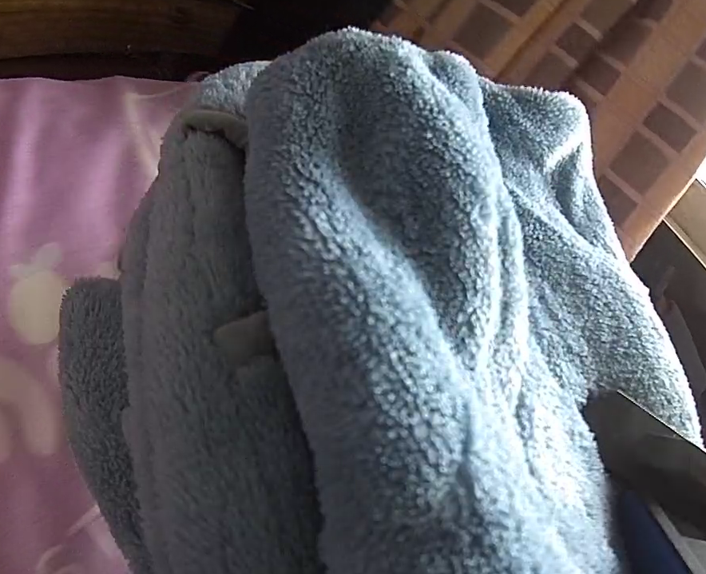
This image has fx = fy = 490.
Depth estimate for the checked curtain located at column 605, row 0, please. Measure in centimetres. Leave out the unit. 34.6
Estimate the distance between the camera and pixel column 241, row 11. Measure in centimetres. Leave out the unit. 58.4
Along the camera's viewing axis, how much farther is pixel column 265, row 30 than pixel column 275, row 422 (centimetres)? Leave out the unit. 54.7
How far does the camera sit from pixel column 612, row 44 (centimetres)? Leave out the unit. 36.5
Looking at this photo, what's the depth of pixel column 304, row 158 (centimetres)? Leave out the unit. 7.3
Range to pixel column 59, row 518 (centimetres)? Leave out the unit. 14.2
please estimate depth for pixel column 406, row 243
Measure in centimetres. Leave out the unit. 7.3
